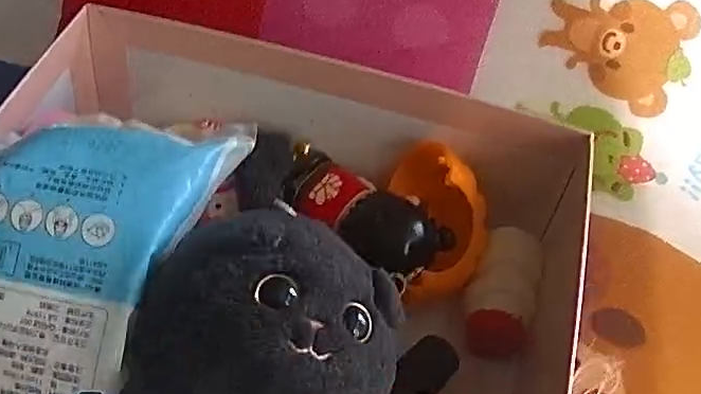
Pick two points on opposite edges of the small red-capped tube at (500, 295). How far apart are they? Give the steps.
Real size ≈ 4.9 cm
Endpoints: (491, 361), (510, 226)
Apparent size = √((510 − 491)² + (361 − 226)²) = 136 px
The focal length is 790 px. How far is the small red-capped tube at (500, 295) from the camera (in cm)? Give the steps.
Distance = focal length × real size / apparent size = 790 × 4.9 / 136 = 28.5 cm
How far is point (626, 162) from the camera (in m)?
0.34
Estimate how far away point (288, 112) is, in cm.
29.6
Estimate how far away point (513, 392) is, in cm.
25.6
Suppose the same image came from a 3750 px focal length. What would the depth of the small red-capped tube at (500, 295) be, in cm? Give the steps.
Distance = focal length × real size / apparent size = 3750 × 4.9 / 136 = 135.1 cm
